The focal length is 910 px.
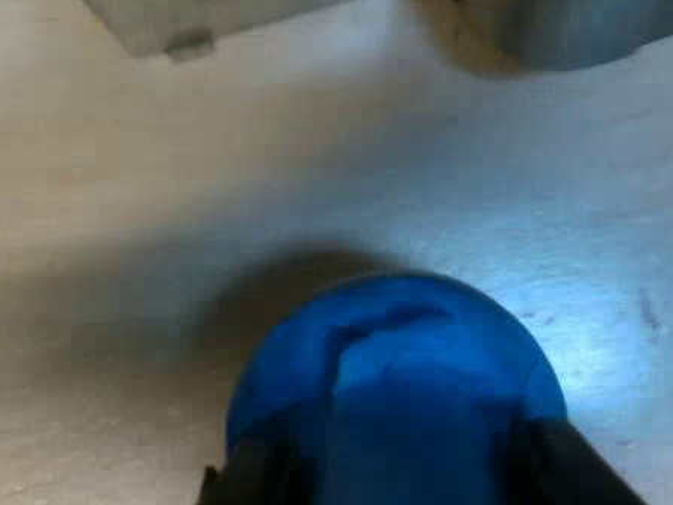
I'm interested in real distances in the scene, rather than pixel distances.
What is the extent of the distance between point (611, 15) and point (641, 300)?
0.185 ft

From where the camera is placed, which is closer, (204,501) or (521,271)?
(204,501)

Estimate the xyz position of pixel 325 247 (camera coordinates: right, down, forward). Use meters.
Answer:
(-0.002, -0.001, 0.171)

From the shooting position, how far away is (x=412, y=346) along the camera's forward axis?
0.118m

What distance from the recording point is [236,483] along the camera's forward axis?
0.328ft

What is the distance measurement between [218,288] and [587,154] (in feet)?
0.242

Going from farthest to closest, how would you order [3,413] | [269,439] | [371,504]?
[3,413]
[269,439]
[371,504]

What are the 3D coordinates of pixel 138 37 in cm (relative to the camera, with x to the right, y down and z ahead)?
(-3.3, -3.6, 15.8)

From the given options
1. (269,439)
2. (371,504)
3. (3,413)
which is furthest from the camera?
(3,413)

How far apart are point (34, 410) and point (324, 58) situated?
8.3 centimetres

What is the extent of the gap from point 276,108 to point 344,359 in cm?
6.9

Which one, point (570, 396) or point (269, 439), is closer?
point (269, 439)

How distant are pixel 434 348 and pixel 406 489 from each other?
0.031 meters

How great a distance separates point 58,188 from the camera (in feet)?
0.557

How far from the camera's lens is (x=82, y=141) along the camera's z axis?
17.0 cm

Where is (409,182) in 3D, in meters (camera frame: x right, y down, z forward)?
(0.014, -0.013, 0.172)

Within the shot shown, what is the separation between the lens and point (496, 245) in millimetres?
172

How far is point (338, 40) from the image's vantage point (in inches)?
6.79

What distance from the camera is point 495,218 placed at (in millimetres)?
172

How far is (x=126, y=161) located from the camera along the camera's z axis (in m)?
0.170

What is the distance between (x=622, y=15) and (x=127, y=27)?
0.078m

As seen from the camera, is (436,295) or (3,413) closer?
(436,295)

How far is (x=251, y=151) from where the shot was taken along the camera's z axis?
0.562 ft
